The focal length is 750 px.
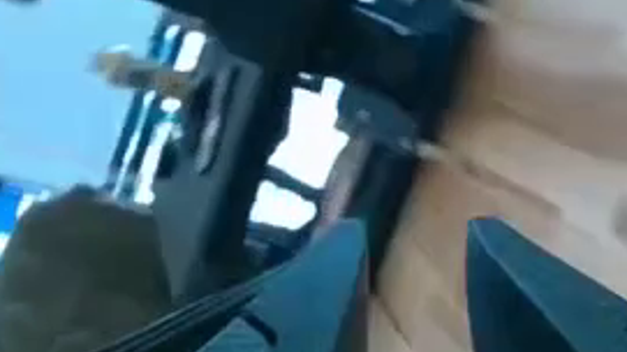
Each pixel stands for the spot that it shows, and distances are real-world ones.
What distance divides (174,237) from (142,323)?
295mm

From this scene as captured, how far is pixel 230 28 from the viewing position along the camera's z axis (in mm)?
524

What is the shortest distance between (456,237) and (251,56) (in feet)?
0.62

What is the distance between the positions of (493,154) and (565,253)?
111mm

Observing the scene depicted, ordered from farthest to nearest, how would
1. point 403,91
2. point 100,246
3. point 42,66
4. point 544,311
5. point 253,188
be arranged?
point 42,66, point 100,246, point 253,188, point 403,91, point 544,311

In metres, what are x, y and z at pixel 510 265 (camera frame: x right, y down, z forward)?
(0.023, 0.010, 0.087)

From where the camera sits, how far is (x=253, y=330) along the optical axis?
7.2 cm

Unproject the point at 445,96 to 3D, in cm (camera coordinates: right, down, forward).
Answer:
(10.2, -6.2, 56.8)

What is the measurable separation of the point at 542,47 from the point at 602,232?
0.15 metres

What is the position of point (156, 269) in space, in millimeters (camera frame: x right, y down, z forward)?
(-285, 169, 1396)

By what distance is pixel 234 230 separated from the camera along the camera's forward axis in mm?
978

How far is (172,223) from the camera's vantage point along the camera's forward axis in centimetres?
115.9

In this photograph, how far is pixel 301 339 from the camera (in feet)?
0.23

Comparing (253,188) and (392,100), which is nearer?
(392,100)

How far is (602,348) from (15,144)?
324.1 centimetres

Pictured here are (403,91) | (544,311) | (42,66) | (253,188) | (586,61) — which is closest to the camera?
(544,311)

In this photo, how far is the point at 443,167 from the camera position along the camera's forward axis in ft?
1.79

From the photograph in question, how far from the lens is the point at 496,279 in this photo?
3.47 inches

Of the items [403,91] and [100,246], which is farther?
[100,246]

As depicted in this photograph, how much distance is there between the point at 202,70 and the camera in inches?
48.29

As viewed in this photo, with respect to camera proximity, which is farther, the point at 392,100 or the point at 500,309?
the point at 392,100

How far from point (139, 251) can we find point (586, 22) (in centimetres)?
111.7

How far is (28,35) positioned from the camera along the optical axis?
2992 millimetres
